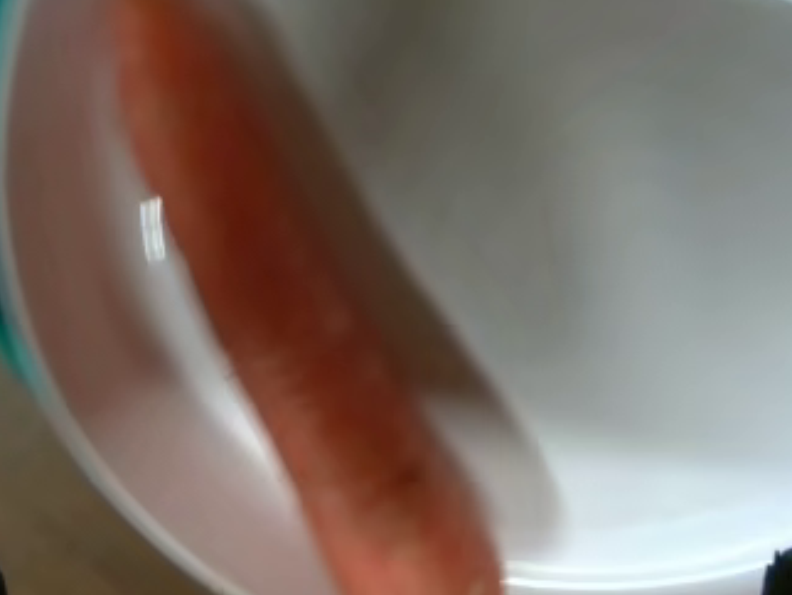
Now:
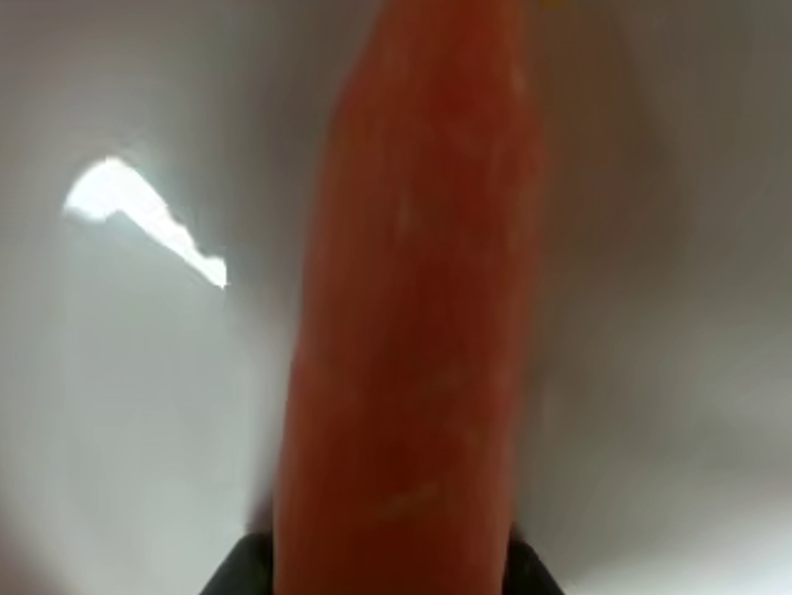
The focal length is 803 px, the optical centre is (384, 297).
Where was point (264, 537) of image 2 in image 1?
on the gripper
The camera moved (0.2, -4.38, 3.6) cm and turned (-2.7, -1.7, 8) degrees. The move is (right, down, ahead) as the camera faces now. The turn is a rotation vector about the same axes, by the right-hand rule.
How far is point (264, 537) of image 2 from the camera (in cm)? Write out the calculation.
Same point in image 1: it moves with the camera, so can't triangulate
Depth: about 9.1 cm
